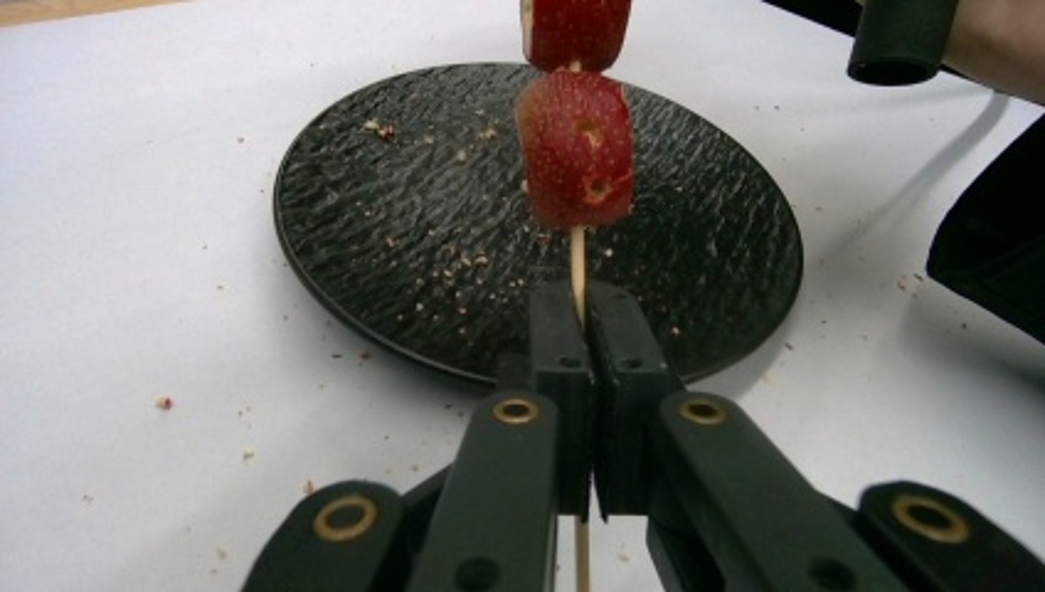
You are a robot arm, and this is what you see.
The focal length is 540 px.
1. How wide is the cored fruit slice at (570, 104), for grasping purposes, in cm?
1.9 cm.
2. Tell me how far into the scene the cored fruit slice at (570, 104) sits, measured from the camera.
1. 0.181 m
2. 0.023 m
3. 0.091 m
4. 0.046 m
3
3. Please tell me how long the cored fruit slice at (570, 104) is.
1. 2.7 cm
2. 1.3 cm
1
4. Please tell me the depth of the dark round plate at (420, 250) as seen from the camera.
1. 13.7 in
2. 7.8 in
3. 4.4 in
2
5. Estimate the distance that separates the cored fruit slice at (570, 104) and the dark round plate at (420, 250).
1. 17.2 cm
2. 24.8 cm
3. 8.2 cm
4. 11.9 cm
4
